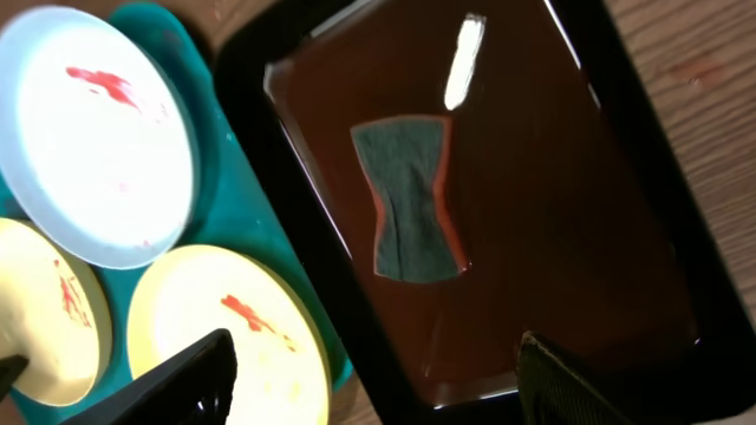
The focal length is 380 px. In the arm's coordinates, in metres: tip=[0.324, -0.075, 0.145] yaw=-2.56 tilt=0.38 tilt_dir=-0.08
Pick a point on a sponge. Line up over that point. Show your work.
Sponge: at (411, 202)
Going straight down, the gripper lands at: (443, 232)
Gap right in the image: about -0.018 m
Gap up in the image: about 0.017 m
Image right, in the arm's axes = (cos(yaw), sin(yaw)) = (cos(-2.56), sin(-2.56)) = (-0.836, -0.549)
Image up, in the arm's axes = (-sin(yaw), cos(yaw)) = (0.549, -0.836)
Move = gap right * image right + gap up * image up = -0.018 * (-0.836, -0.549) + 0.017 * (0.549, -0.836) = (0.024, -0.004) m
New position = tip + move = (0.324, -0.075) + (0.024, -0.004) = (0.348, -0.079) m
Length of the move = sqrt(0.024^2 + (-0.004)^2) = 0.024 m
Lined up already (within 0.02 m)? 0.024 >= 0.02, so no
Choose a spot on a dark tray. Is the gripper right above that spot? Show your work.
Dark tray: at (567, 177)
Going straight down, the gripper lands at: (443, 232)
Gap right in the image: about 0.062 m
Gap up in the image: about 0.030 m
Image right, in the arm's axes = (cos(yaw), sin(yaw)) = (cos(-2.56), sin(-2.56)) = (-0.836, -0.549)
Image up, in the arm's axes = (-sin(yaw), cos(yaw)) = (0.549, -0.836)
Move = gap right * image right + gap up * image up = 0.062 * (-0.836, -0.549) + 0.030 * (0.549, -0.836) = (-0.035, -0.059) m
New position = tip + move = (0.324, -0.075) + (-0.035, -0.059) = (0.289, -0.134) m
Length of the move = sqrt((-0.035)^2 + (-0.059)^2) = 0.069 m
Lined up (within 0.02 m)? 0.069 >= 0.02, so no
